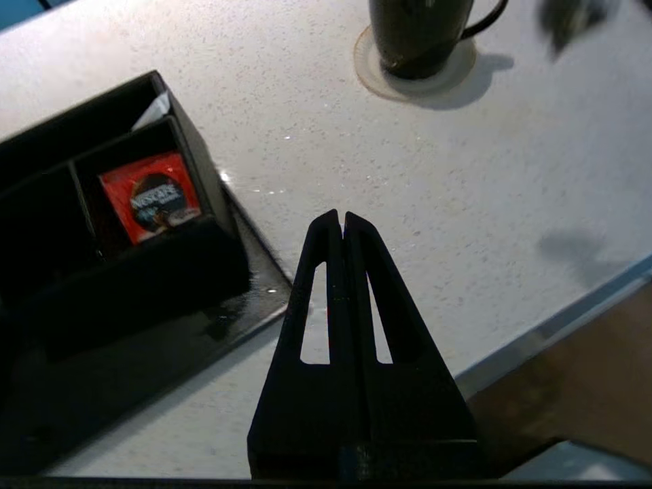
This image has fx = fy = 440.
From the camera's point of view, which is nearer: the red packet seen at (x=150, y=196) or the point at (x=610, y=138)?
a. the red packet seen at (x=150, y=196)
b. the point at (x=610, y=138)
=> a
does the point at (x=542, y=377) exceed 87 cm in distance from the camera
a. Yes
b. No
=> a
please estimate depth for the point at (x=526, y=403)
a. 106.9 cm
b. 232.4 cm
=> a
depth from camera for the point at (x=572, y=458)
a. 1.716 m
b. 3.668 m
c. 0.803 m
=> c
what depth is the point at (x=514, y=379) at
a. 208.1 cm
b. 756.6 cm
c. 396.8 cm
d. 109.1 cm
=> d
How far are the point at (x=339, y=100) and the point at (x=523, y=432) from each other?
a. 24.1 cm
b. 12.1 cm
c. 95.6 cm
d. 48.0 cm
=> c
